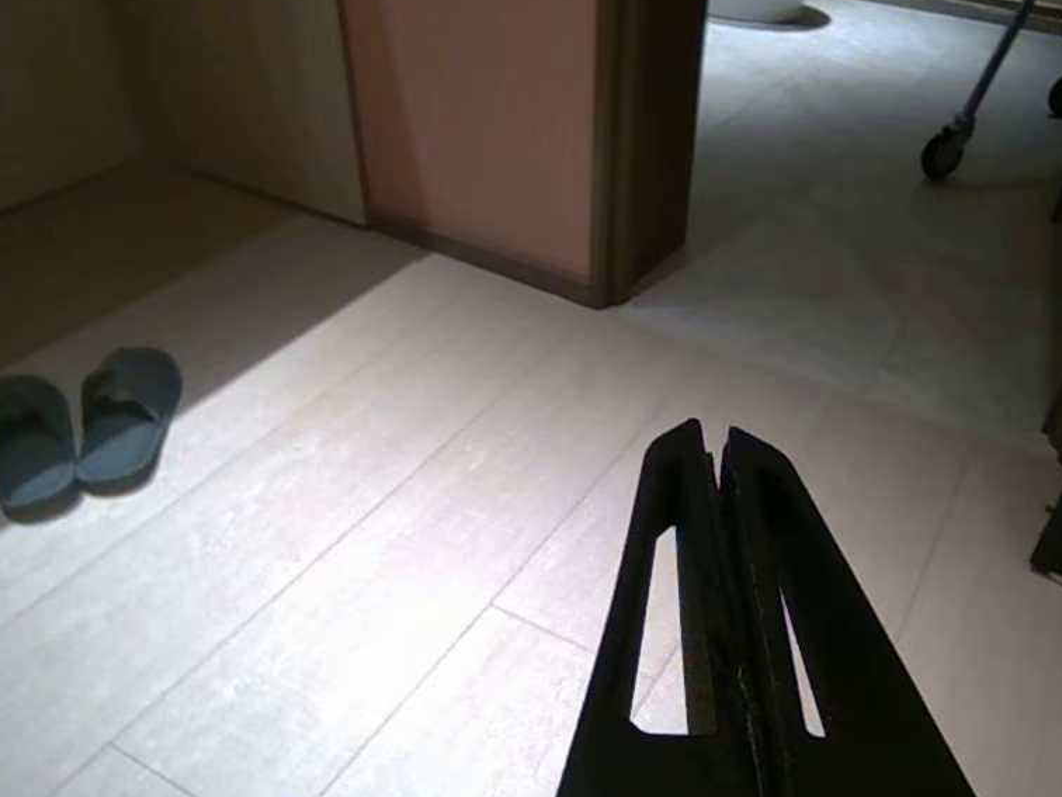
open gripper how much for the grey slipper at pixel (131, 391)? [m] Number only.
0.104
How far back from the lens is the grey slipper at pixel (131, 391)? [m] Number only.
1.144
